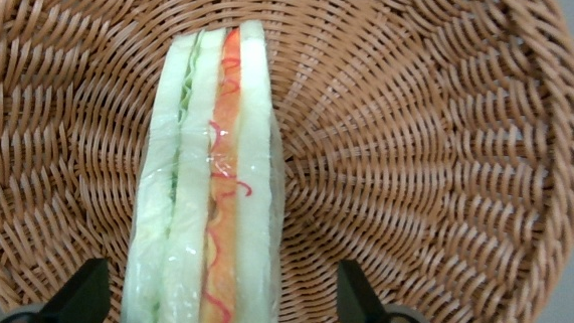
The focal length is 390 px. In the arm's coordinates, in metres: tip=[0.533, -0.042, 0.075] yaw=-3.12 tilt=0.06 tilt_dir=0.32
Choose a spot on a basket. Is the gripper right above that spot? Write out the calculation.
Basket: at (420, 54)
Spot straight below the gripper: (226, 266)
Error right in the image ≈ 0.097 m
Error up in the image ≈ 0.087 m
Image right, in the arm's axes = (cos(yaw), sin(yaw)) = (cos(-3.12), sin(-3.12)) = (-1.000, -0.022)
Image up, in the arm's axes = (-sin(yaw), cos(yaw)) = (0.022, -1.000)
Move = error right × image right + error up × image up = 0.097 × (-1.000, -0.022) + 0.087 × (0.022, -1.000) = (-0.095, -0.089) m
New position = tip + move = (0.533, -0.042) + (-0.095, -0.089) = (0.438, -0.131) m
Length of the move = √((-0.095)² + (-0.089)²) = 0.130 m
Lined up (within 0.02 m)? 0.130 ≥ 0.02, so no
